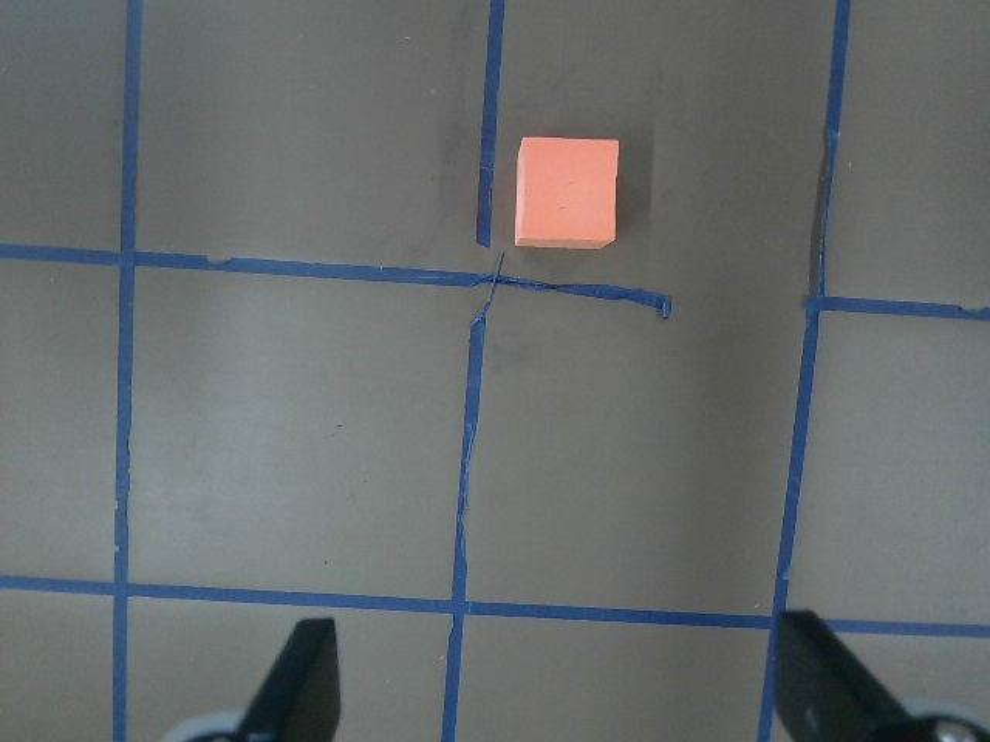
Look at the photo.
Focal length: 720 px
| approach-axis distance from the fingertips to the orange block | 293 millimeters |
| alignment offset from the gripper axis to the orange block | right 26 millimeters; up 148 millimeters |
